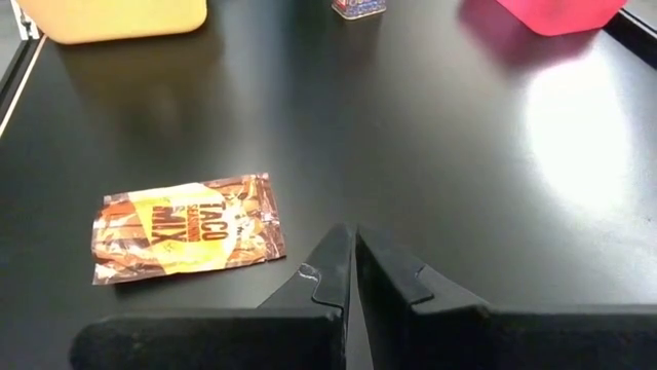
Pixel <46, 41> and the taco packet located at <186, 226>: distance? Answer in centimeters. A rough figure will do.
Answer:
34 centimeters.
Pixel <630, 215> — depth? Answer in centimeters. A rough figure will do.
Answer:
27 centimeters.
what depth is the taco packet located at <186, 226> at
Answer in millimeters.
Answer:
242 millimeters.
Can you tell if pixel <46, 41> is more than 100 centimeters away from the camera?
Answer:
No.
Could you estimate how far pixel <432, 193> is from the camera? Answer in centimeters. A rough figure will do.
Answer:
28 centimeters.
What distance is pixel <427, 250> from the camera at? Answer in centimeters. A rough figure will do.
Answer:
25 centimeters.
